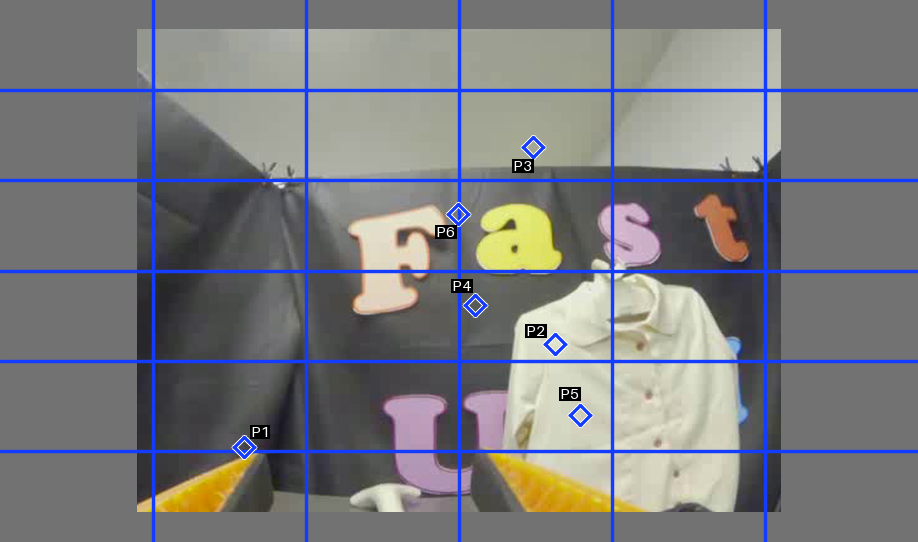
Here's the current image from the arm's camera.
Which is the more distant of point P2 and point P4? point P4
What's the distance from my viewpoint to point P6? 1177 mm
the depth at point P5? 579 mm
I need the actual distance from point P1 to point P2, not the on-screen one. 624 mm
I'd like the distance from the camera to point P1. 657 mm
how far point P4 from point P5 493 mm
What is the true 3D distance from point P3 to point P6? 1833 mm
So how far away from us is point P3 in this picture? 2740 mm
